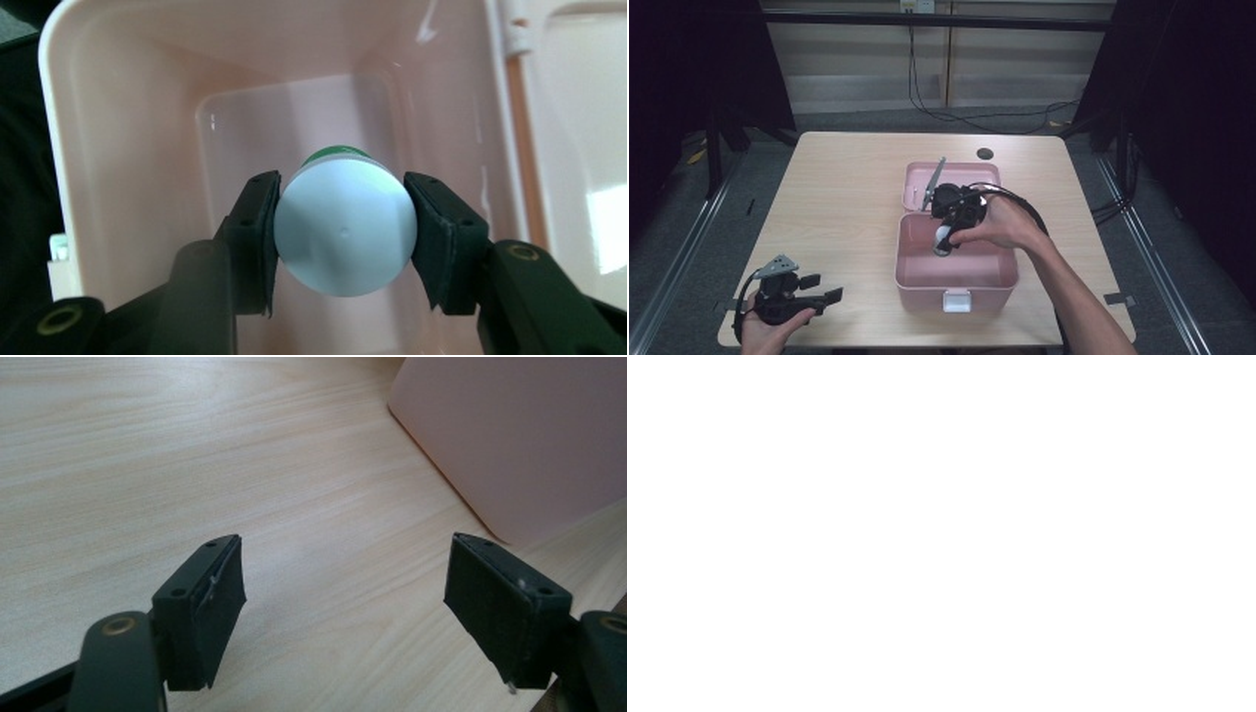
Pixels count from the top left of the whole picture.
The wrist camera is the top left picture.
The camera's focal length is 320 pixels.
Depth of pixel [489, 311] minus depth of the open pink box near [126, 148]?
roughly -8.1 cm
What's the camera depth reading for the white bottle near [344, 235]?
roughly 8.6 cm
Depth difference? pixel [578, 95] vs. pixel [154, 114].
roughly 4.6 cm
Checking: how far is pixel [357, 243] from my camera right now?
roughly 8.7 cm
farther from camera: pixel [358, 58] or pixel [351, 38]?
pixel [358, 58]
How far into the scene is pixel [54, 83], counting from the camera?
roughly 11.2 cm
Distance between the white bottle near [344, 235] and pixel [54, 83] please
roughly 11.3 cm
